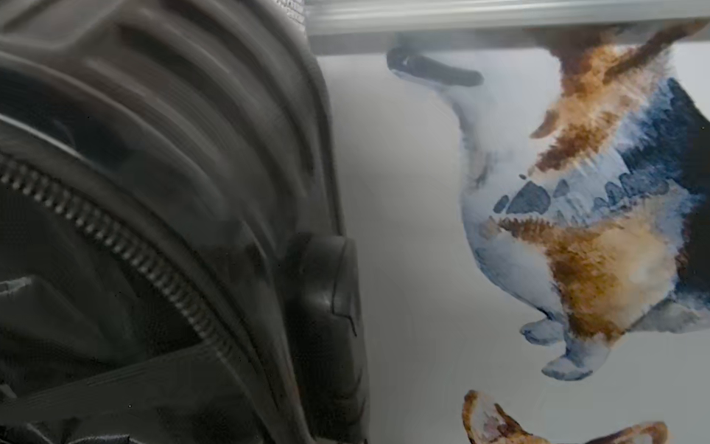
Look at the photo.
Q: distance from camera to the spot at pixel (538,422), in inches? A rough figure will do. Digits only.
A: 18
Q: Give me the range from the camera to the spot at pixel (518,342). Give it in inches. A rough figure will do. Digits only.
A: 17
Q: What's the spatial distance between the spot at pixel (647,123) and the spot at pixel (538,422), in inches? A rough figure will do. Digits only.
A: 10
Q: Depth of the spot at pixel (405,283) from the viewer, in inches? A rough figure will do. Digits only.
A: 17
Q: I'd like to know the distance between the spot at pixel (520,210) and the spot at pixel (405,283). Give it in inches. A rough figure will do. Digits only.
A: 4
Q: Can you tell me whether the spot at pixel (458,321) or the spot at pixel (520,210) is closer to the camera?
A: spot at pixel (520,210)
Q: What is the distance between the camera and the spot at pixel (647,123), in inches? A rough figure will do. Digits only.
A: 12
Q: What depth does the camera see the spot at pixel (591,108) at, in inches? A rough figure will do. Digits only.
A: 13
